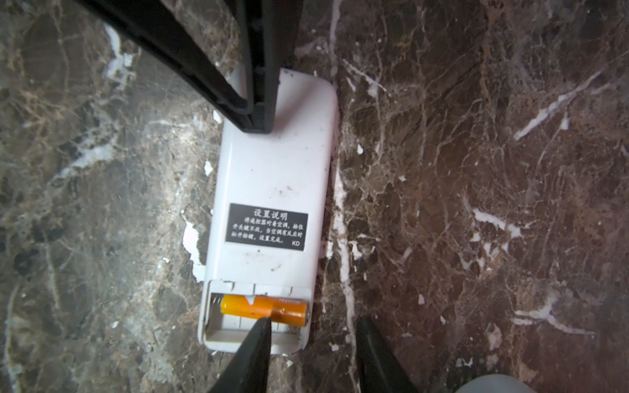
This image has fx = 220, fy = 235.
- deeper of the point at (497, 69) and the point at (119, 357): the point at (497, 69)
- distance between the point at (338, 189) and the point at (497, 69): 12.9 centimetres
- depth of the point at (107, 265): 11.2 centimetres
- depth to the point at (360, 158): 13.0 centimetres
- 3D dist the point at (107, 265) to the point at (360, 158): 14.4 centimetres
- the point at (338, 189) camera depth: 12.9 centimetres
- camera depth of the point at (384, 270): 13.4 centimetres
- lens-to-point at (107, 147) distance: 11.1 centimetres
